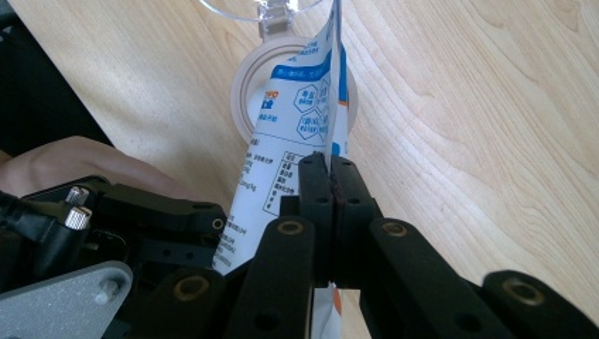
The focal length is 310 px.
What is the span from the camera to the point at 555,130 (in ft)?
0.982

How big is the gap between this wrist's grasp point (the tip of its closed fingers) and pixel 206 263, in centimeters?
6.4

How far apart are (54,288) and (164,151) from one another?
20.4 centimetres

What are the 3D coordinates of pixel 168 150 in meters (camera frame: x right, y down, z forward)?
(-0.116, -0.017, 0.274)

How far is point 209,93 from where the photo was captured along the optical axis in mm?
275

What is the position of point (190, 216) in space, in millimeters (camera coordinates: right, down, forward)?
(-45, 20, 127)

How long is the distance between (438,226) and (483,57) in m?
0.168

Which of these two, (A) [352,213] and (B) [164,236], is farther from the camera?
(B) [164,236]

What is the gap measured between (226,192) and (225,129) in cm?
5.8

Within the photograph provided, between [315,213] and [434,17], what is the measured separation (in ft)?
0.937

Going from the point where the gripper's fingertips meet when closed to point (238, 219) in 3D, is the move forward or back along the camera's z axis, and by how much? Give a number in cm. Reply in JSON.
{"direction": "forward", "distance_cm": 2.5}

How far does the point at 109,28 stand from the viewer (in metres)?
0.268

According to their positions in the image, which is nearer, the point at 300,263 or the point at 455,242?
the point at 300,263

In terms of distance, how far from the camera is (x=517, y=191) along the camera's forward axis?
0.980ft

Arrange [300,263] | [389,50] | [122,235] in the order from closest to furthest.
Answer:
[300,263]
[122,235]
[389,50]

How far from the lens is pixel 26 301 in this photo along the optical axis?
3.17 inches

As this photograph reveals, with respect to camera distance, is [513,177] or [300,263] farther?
[513,177]

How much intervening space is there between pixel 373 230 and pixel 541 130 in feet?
1.046

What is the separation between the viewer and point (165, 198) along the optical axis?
0.133 m

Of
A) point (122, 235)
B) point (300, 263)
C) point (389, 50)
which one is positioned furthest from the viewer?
point (389, 50)

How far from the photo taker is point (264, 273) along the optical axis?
2.30 inches

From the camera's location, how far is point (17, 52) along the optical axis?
12.07 inches

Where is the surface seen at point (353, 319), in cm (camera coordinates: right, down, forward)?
(5.2, 14.4, 29.2)

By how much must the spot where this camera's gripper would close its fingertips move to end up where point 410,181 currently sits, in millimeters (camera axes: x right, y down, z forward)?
(97, 5, 178)

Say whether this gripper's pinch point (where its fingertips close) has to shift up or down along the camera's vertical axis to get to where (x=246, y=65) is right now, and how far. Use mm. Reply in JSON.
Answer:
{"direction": "up", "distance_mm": 69}

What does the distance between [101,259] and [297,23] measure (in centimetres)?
24.5

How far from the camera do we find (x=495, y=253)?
299 millimetres
